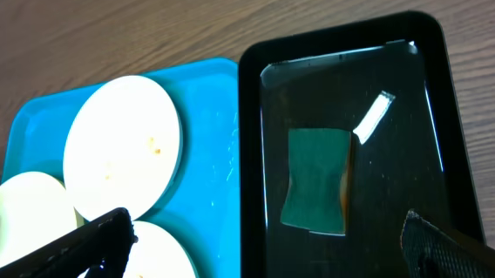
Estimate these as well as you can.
> hey, quick one: if someone slid the green sponge over to the white plate at [124, 139], would it be getting closer to the camera or farther from it?
Farther.
> To get to the white plate at [124, 139], what vertical direction in the photo does the tray at [195, 211] need to move in?
Up.
> Keeping the white plate at [124, 139] where it is, which way must the green sponge be moved to reach it, right or left?
Left.
> hey, in this photo is the tray at [195, 211] on the left or right side of the green sponge?
Left.
> Would you say the green sponge is narrower than 2 centimeters? Reply YES or NO.
NO.
